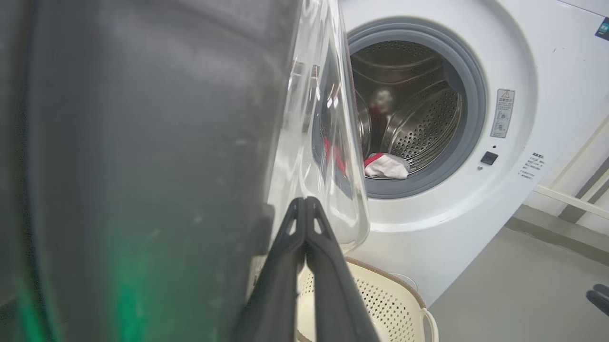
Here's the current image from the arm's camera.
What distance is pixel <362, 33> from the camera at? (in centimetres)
~40.2 cm
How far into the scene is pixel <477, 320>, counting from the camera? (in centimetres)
~70.0 cm
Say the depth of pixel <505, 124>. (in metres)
~0.406 m
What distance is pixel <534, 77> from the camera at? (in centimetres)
~35.2 cm
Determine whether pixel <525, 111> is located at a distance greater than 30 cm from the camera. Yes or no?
yes
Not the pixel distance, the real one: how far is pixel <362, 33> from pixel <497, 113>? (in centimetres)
~28.1 cm
